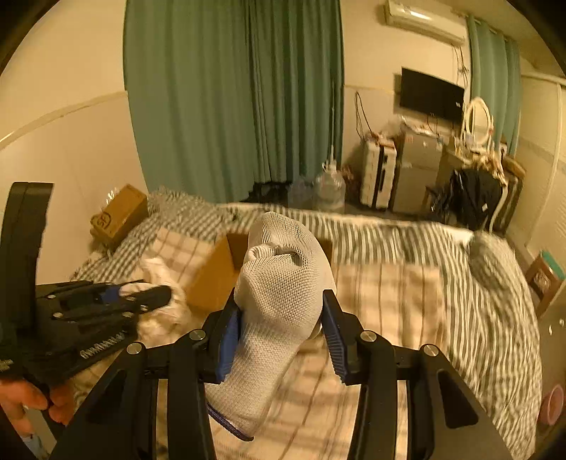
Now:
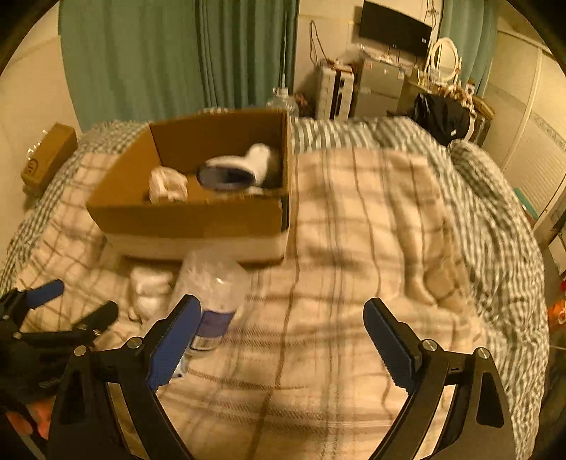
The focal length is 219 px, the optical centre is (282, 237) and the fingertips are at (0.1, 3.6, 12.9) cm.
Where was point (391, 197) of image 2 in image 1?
[403, 307]
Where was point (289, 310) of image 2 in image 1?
[318, 383]
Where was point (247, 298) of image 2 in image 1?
[292, 371]
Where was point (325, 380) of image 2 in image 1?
[332, 424]
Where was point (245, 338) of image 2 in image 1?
[287, 396]
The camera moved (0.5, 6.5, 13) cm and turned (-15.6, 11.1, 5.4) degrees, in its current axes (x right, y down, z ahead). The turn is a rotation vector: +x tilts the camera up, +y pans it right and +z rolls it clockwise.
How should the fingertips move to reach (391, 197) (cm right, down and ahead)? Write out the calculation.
Same point in image 1: (403, 307)
Lens distortion: too large to triangulate
Estimated depth: about 28.8 cm
Right of the camera: about 15.8 cm
Down from the camera: about -5.8 cm
Offset = (right, down, depth) - fingertips = (15.8, -5.8, 28.8) - (0.1, 3.6, 12.9) = (15.7, -9.4, 15.9) cm
Would closing now pinch that exact spot? no
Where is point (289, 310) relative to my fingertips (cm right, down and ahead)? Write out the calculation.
Same point in image 1: (318, 383)
Lens distortion: too large to triangulate
Estimated depth: about 20.9 cm
Right of the camera: about 0.7 cm
Down from the camera: about 7.2 cm
Offset = (right, down, depth) - fingertips = (0.7, 7.2, 20.9) - (0.1, 3.6, 12.9) = (0.6, 3.6, 8.0) cm
Would closing now pinch that exact spot? no
